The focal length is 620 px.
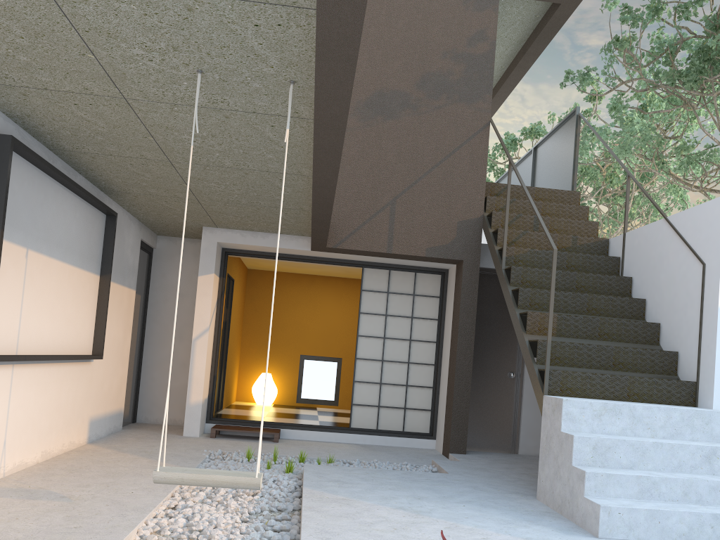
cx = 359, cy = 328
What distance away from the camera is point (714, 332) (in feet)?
14.3

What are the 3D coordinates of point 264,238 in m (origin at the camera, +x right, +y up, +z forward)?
(-1.01, 0.95, 6.55)

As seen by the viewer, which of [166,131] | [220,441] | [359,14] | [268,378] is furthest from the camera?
[268,378]

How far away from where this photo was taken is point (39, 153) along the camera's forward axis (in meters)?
4.08

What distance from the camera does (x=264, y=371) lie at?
9.62 m

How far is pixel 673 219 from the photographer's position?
196 inches

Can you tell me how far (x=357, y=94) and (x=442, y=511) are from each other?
441 centimetres

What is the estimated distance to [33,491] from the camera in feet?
12.0

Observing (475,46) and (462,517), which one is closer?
(462,517)

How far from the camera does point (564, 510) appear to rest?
12.8ft

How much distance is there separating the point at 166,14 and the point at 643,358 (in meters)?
4.00

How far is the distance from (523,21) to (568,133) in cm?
157

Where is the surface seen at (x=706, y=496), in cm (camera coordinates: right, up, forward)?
(207, -100, 371)

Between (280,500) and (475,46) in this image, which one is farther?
(475,46)

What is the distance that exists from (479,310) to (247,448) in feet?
9.44

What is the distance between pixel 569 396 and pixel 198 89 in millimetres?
3162

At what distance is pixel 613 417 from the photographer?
13.4 feet

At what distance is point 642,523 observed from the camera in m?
3.46

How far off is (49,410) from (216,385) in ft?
9.16

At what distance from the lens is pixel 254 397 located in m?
9.30

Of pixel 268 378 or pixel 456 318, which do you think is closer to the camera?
pixel 456 318

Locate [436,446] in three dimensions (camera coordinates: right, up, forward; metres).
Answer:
(0.85, -1.31, 6.89)

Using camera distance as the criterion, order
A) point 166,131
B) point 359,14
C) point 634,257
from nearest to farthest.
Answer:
point 359,14 → point 166,131 → point 634,257
